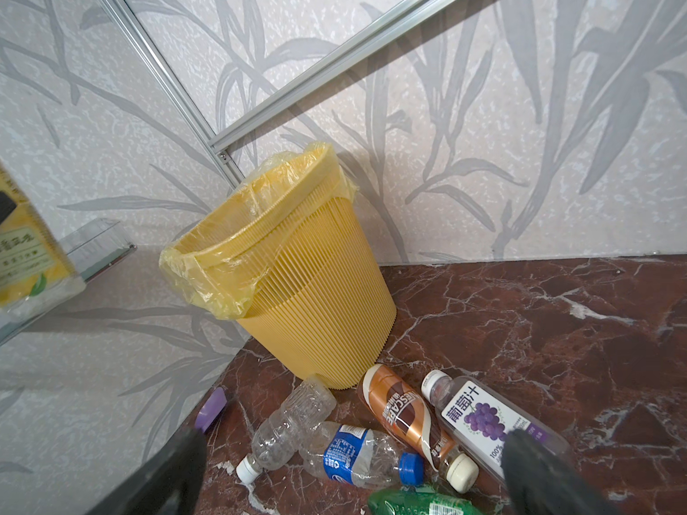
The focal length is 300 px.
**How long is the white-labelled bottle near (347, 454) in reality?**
15.9 cm

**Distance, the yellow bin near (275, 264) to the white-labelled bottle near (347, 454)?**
23.3 cm

